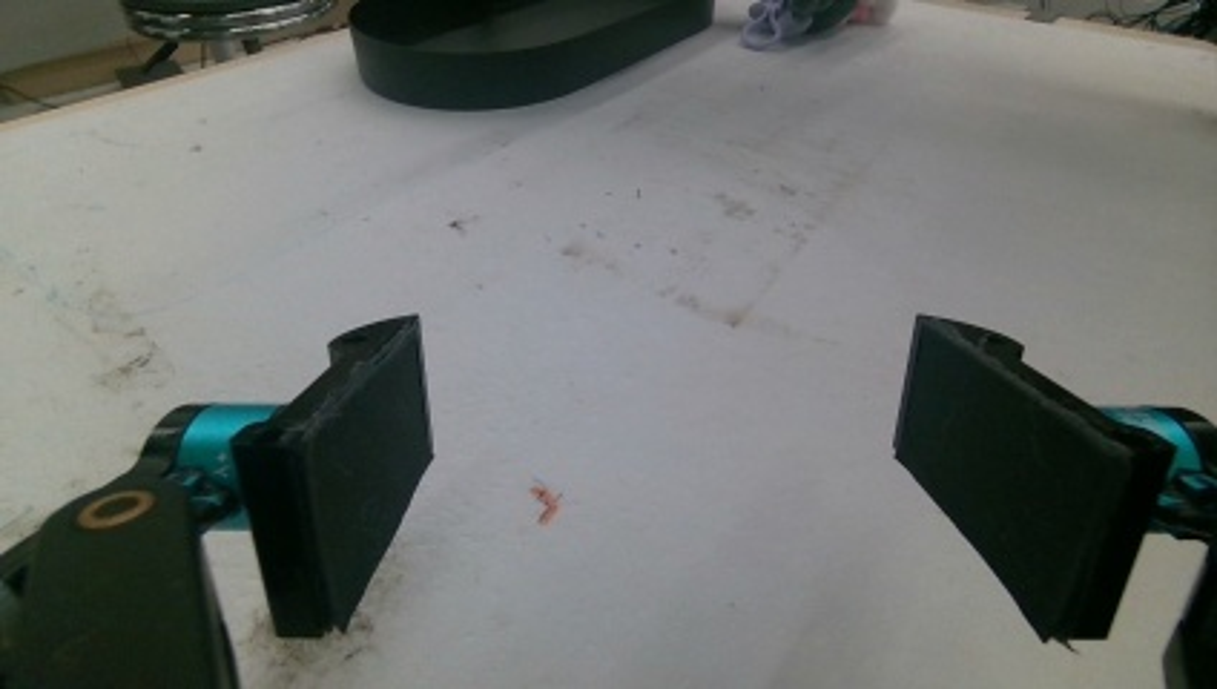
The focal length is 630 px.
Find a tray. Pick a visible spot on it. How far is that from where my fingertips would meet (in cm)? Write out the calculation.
Where the fingertips would meet: at (661, 386), depth ≈ 11.4 cm
Tray: at (532, 50), depth ≈ 33.5 cm
Ahead = object depth - fingertip depth = 33.5 - 11.4 = 22.1 cm
Right of the fingertips ≈ -5.1 cm
Down from the fingertips ≈ -16.7 cm
Distance = √(ahead² + right² + down²) = √(22.1² + (-5.1)² + (-16.7)²) = 28.2 cm
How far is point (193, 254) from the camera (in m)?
0.239
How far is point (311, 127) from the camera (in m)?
0.333
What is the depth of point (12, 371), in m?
0.188
